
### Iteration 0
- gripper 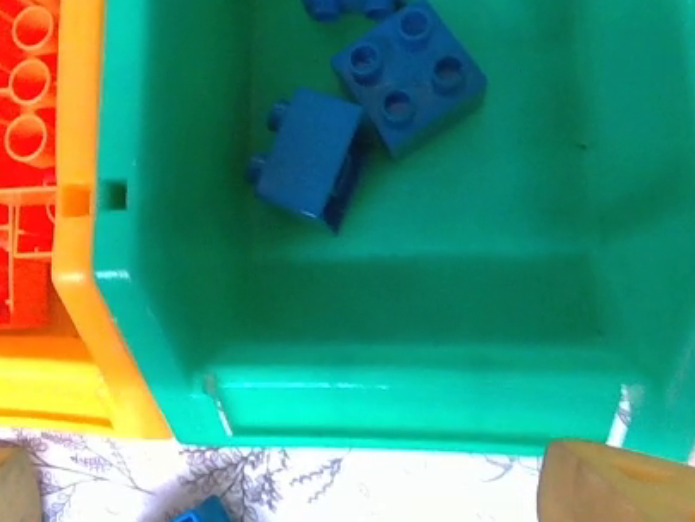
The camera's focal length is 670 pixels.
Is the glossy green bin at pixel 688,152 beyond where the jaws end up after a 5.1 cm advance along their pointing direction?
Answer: no

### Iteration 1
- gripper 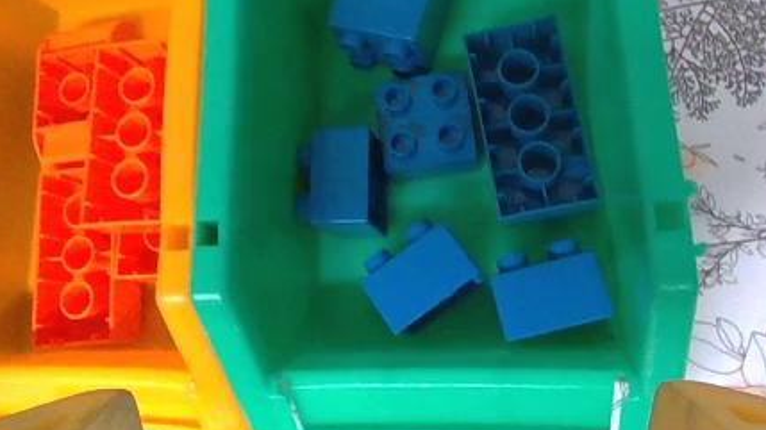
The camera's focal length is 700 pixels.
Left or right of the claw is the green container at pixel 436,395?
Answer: right

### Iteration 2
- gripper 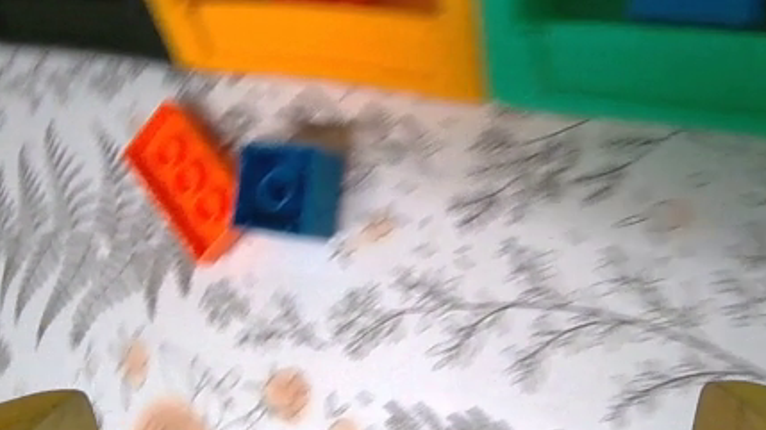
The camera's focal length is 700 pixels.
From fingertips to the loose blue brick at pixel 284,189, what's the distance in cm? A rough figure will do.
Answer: about 16 cm
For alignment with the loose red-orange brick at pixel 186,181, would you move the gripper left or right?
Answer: left

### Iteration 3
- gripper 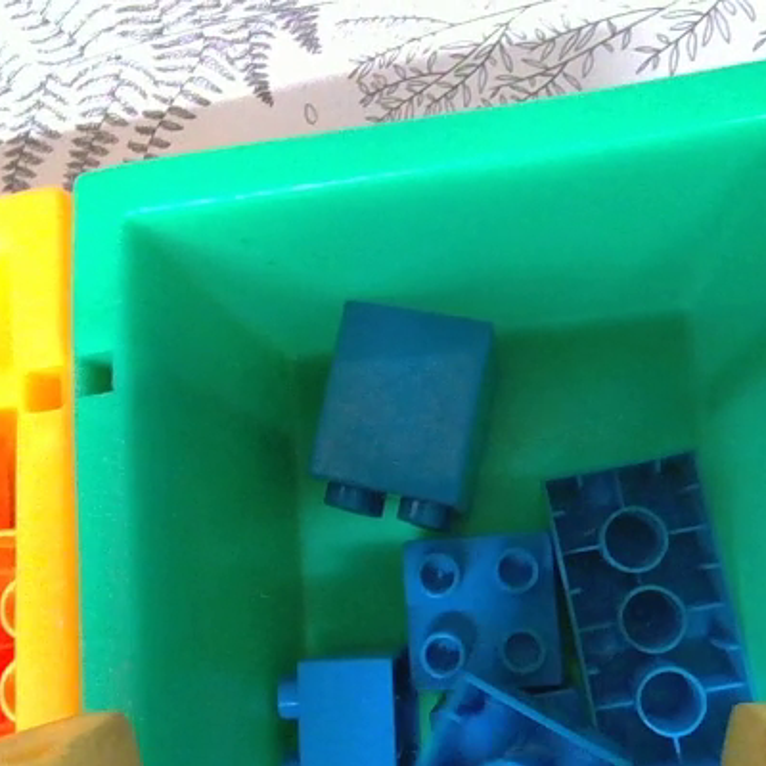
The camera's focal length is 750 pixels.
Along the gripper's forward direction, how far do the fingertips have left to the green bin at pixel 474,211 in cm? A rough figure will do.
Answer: about 6 cm
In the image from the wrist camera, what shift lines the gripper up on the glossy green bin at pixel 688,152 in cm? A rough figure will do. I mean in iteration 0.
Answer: right: 7 cm / up: 3 cm
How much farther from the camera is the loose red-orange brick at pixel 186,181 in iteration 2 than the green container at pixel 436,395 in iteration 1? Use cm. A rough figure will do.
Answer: 9 cm
